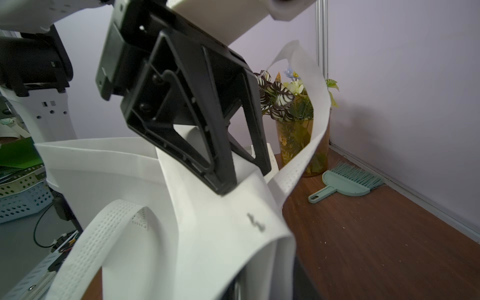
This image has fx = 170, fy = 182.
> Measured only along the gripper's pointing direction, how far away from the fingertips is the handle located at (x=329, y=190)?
Roughly 28.6 cm
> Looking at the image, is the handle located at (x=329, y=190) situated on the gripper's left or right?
Right
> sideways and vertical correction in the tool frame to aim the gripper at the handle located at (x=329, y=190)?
Right by 20.9 cm / down by 19.0 cm
